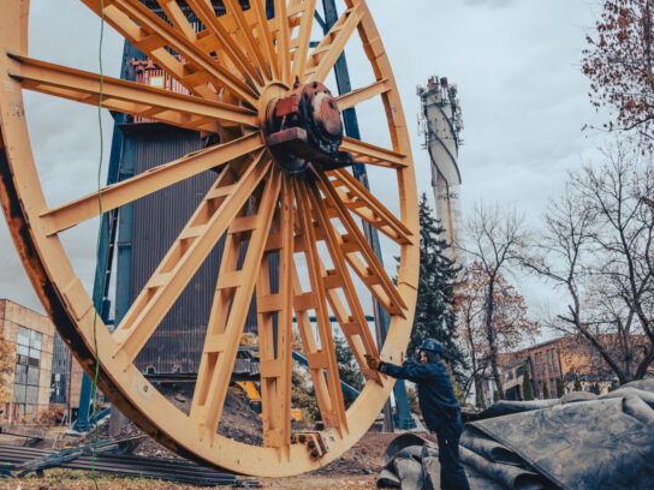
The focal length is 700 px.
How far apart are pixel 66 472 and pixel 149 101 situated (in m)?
7.37

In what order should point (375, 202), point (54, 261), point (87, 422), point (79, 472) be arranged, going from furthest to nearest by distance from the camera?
point (87, 422)
point (79, 472)
point (375, 202)
point (54, 261)

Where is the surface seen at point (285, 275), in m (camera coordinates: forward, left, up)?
(5.66, 0.35, -0.24)

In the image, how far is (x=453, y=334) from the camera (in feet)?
106

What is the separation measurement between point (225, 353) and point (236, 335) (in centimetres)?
15

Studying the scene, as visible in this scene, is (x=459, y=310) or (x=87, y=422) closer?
(x=87, y=422)

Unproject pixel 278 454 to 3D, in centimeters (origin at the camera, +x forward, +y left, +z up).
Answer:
(515, 37, -151)

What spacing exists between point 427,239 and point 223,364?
96.2ft

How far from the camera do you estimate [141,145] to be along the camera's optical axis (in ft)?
60.1

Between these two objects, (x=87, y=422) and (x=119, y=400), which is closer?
(x=119, y=400)

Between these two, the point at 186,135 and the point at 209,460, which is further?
the point at 186,135

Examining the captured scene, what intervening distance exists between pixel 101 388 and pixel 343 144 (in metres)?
3.48

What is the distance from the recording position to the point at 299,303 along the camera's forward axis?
20.4 ft

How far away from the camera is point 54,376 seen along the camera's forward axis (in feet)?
190

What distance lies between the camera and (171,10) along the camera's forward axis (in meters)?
5.34

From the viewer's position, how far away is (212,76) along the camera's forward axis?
5.28 m

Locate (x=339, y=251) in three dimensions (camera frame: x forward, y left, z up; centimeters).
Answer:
(648, -10, -6)

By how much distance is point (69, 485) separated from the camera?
28.9 ft

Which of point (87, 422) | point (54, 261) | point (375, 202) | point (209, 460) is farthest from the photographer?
point (87, 422)

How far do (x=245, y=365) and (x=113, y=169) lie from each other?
5992mm

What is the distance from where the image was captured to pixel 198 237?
480cm

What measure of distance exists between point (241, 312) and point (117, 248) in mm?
12726

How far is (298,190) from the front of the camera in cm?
606
